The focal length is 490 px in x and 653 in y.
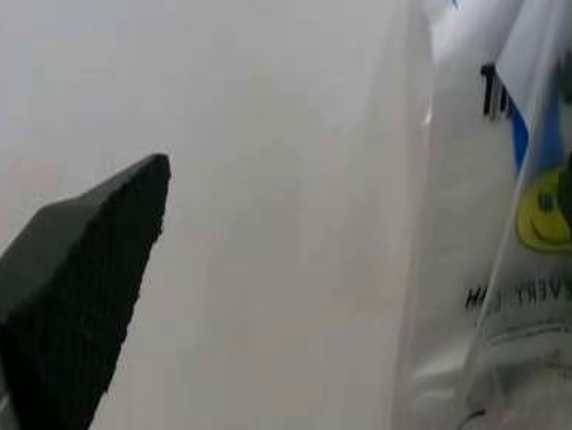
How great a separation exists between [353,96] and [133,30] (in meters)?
0.178

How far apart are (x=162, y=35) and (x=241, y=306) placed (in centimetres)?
19.0

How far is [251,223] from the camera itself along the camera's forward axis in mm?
428

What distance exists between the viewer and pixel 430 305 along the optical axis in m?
0.393

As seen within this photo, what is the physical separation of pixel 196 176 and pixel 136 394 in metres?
0.172

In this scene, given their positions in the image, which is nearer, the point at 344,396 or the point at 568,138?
the point at 568,138

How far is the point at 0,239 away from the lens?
419mm

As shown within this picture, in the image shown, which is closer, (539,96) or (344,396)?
(539,96)

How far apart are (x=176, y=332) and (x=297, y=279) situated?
0.115 meters

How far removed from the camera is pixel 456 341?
1.363ft

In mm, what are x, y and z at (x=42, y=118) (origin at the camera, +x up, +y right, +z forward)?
(58, -192, 393)

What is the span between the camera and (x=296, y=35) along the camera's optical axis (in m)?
0.384

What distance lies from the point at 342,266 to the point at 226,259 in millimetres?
104

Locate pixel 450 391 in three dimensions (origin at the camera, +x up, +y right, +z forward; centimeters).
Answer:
(-11.5, 14.3, 42.2)

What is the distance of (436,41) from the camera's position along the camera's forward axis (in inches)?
12.77

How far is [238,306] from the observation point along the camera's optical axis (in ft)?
1.476

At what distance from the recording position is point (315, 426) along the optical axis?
492 mm

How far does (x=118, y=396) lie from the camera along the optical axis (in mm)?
469

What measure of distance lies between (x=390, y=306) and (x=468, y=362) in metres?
0.077

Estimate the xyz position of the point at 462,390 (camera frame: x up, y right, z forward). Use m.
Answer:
(-0.115, 0.154, 0.424)

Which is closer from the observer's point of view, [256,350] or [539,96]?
[539,96]
